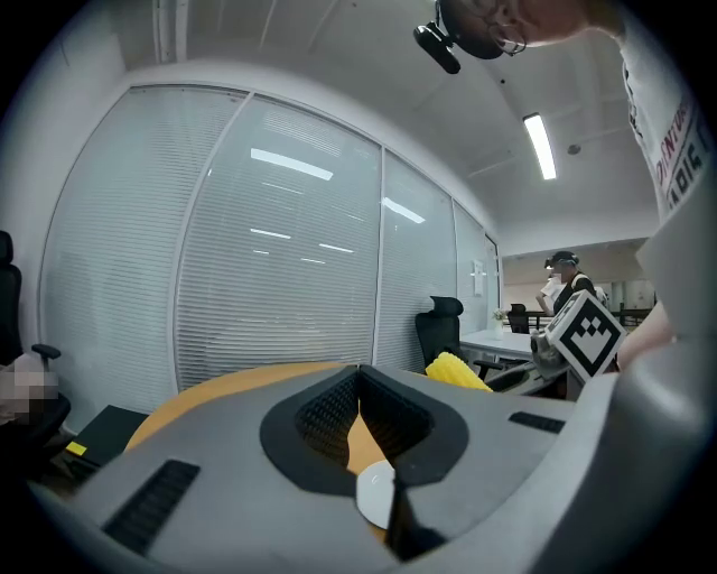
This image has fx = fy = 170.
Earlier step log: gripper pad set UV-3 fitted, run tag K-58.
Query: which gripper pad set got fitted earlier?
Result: UV-3
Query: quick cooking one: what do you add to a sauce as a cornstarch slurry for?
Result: To thicken it
Query: Estimate the depth separation of point (231,304) relative to the spot at pixel (453,368).
Result: around 475mm
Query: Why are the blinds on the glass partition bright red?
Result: They aren't red; the blinds on the glass partition are white or pale grey.
Query: What's the difference between how far point (464,256) is and how far point (452,320) is from the camera?
Result: around 484mm
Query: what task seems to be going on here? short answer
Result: Tabletop handling with a gripper; exact task unclear
Query: Could you figure out which of point (350,353) and point (247,207) is farther away?
Result: point (350,353)
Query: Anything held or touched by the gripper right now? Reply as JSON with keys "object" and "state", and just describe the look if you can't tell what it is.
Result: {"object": "small white rounded item, identity unclear", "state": "at the jaws, can't tell if it's gripped"}
Query: Please tell me the depth of point (428,238) as seen from the camera.
Result: around 1381mm
